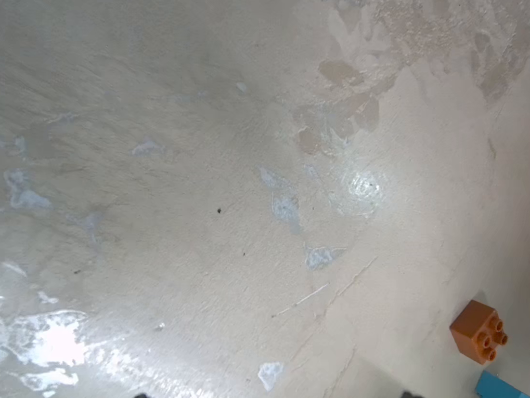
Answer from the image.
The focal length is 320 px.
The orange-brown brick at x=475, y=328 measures 1.4 inches across.
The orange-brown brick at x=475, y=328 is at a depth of 9.4 inches.
